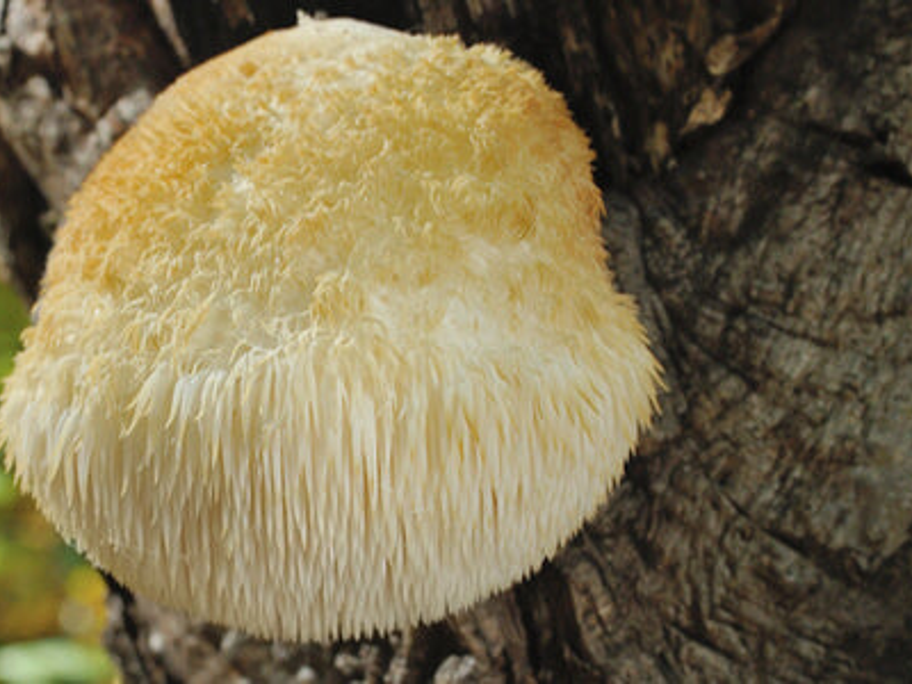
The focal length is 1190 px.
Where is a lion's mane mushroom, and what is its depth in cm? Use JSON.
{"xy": [331, 340], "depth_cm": 23.7}
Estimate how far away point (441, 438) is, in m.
0.239
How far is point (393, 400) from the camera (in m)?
0.235
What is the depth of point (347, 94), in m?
0.258
